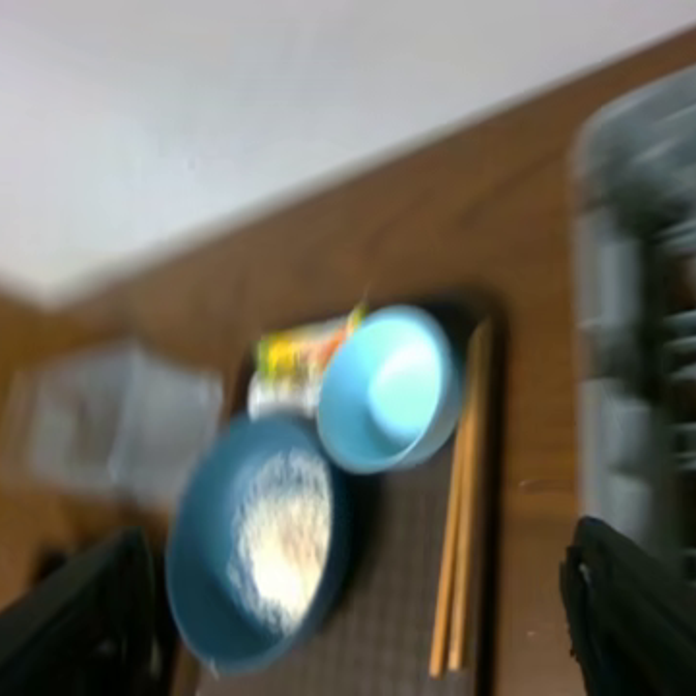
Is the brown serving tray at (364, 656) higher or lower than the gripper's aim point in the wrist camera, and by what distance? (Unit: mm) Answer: Down 324 mm.
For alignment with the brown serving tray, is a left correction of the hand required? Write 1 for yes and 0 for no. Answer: 0
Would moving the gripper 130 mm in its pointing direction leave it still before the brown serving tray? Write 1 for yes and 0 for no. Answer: 1
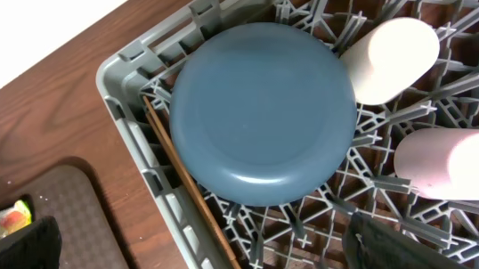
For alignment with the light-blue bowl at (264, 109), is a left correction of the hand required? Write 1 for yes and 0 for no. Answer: 0
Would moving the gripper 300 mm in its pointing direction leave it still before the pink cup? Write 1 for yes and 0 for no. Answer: 0
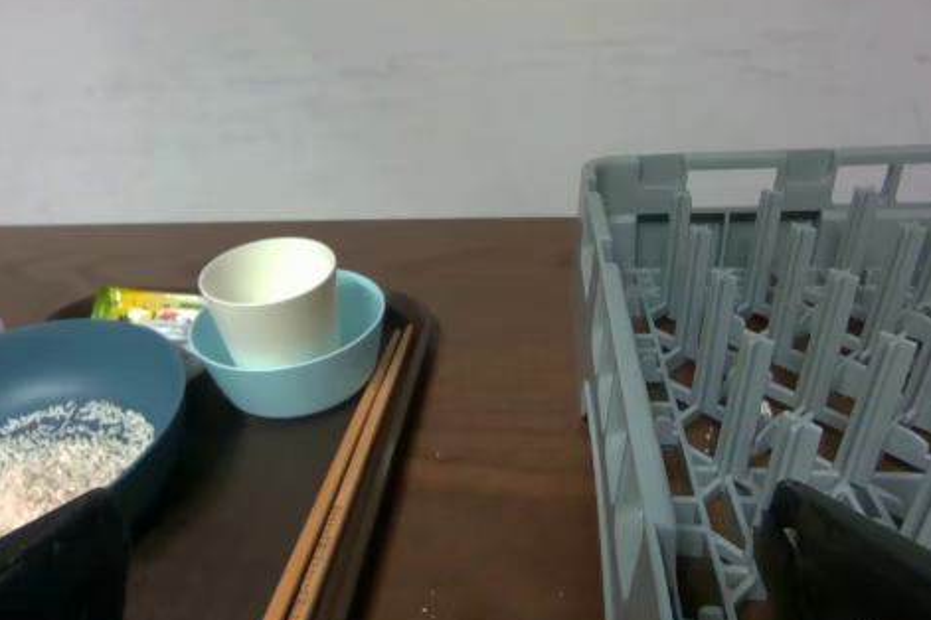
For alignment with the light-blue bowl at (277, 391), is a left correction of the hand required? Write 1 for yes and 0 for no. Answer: 1
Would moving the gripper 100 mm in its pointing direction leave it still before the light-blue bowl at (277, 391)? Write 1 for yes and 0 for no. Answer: 1
